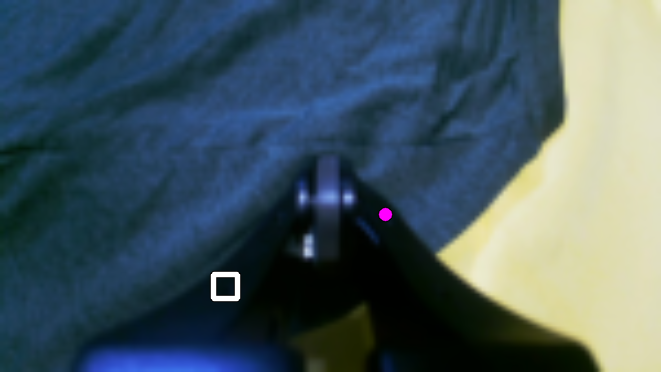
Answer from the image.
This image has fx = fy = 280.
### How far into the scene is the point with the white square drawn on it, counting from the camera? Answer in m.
around 0.058 m

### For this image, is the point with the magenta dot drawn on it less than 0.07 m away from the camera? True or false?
false

